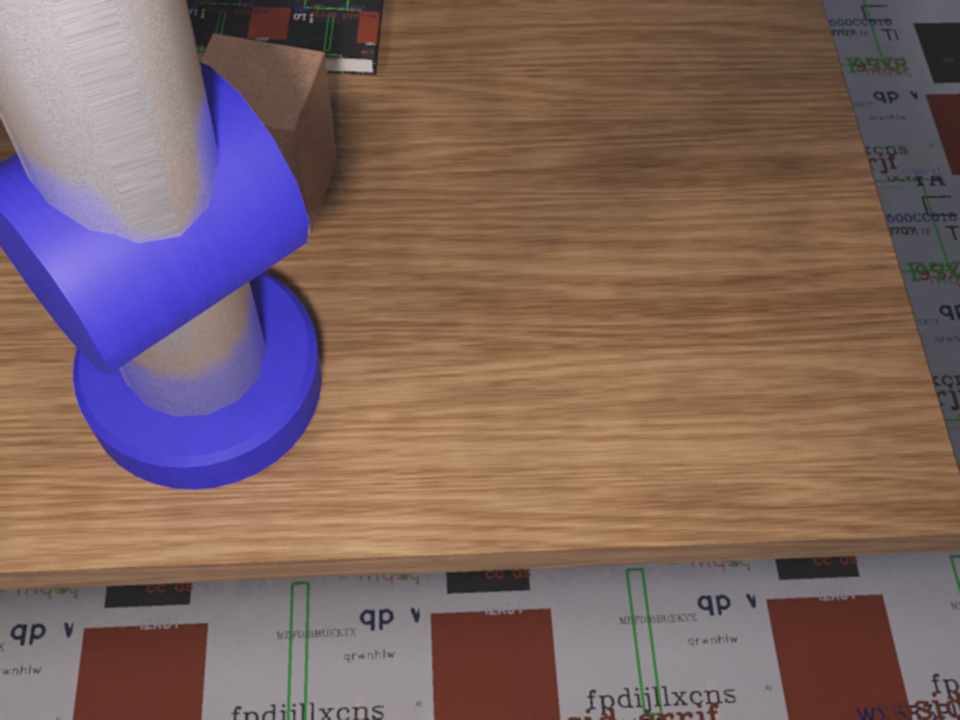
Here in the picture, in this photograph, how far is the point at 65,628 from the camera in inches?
46.31

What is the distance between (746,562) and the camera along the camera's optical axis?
1.24 metres

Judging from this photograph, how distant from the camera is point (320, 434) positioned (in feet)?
1.99

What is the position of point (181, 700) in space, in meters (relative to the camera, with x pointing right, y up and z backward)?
(-0.301, -0.343, -1.143)

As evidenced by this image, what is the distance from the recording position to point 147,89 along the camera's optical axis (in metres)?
0.38

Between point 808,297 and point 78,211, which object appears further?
point 808,297

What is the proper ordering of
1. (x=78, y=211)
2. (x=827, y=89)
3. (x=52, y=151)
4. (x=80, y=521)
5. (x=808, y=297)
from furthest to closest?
(x=827, y=89) → (x=808, y=297) → (x=80, y=521) → (x=78, y=211) → (x=52, y=151)

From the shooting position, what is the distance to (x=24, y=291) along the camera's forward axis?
64.7cm

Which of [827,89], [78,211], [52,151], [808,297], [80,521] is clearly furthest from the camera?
[827,89]

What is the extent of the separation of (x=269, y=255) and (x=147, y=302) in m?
0.06

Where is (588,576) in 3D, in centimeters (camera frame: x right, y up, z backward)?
(11.7, -23.3, -122.2)

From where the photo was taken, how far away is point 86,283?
1.428 feet

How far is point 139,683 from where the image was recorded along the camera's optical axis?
3.773 ft

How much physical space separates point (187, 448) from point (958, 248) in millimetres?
1194

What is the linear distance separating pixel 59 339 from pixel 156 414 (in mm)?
102

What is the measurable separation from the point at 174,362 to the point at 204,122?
0.457ft

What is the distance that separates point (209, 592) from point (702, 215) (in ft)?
2.43

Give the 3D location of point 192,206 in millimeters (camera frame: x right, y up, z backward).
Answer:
(-113, 60, -446)

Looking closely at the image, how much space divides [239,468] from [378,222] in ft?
0.60

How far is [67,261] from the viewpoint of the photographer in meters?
0.43

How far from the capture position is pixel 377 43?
0.74 meters

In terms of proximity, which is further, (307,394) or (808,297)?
(808,297)

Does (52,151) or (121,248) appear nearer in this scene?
(52,151)
